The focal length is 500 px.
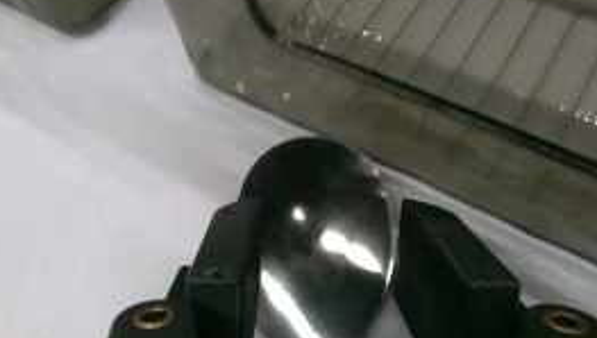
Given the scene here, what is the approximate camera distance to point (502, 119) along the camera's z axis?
92 mm

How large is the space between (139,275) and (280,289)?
0.046 metres

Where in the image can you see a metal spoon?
(323, 241)

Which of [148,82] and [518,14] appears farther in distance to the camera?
[148,82]

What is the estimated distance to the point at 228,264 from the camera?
7.0cm

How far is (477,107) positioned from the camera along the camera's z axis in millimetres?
93

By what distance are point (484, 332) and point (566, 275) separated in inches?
2.07

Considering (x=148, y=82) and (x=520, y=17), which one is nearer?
(x=520, y=17)

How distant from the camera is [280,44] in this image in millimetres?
112

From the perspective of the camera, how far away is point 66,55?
0.160m

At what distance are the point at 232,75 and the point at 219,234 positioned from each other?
0.221 feet

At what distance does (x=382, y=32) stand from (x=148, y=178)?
0.075 metres

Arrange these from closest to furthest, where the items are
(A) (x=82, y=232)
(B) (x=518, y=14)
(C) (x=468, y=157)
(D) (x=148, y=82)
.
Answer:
(B) (x=518, y=14) < (C) (x=468, y=157) < (A) (x=82, y=232) < (D) (x=148, y=82)

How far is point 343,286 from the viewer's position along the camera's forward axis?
0.090 metres

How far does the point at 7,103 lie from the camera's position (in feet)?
0.503

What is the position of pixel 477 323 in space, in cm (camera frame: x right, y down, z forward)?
(2.5, 2.1, 6.8)

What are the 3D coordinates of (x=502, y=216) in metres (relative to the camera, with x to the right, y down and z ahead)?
(0.048, 0.011, 0.116)

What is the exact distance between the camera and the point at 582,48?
7.1cm
